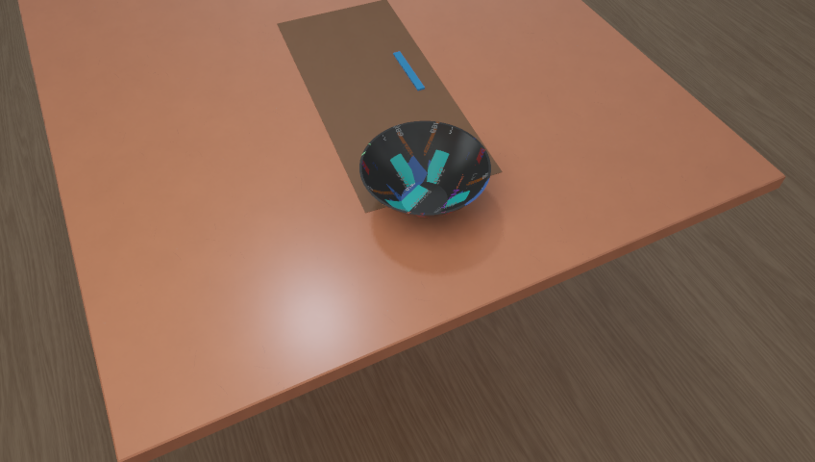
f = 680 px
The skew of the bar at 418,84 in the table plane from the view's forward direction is 23 deg.
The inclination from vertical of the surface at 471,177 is 38 deg.
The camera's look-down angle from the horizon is 51 deg.
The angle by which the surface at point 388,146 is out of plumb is 36 deg.
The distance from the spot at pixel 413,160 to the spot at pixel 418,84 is 21.2 cm.
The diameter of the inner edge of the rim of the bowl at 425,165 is 17.7 cm.
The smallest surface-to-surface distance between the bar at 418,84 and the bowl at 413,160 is 17.4 cm.
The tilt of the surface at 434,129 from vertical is 32 deg.
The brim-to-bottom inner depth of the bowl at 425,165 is 7.0 cm.
